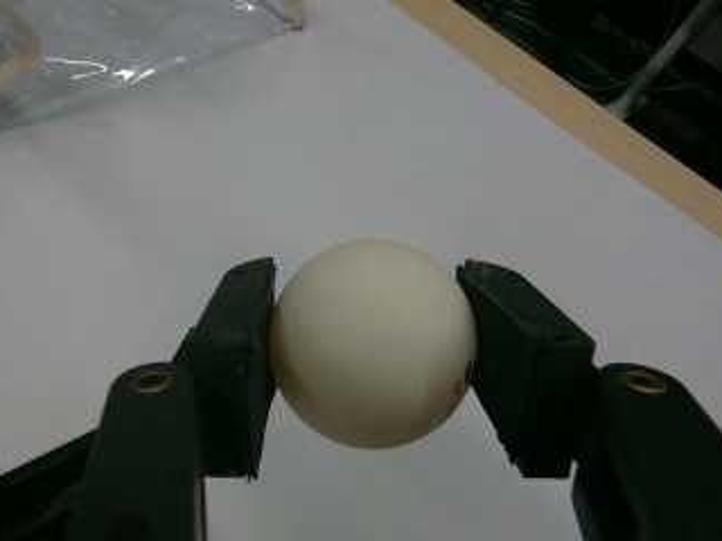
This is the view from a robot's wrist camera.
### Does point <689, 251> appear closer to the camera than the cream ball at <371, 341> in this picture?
no

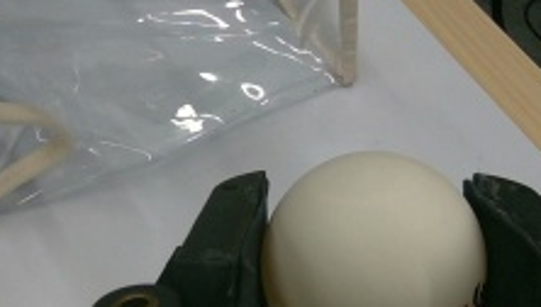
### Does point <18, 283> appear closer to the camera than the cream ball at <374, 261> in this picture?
no

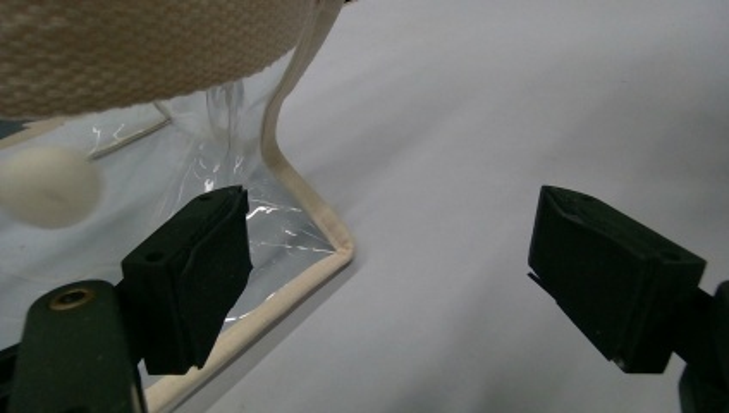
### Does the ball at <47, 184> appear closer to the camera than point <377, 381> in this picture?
no

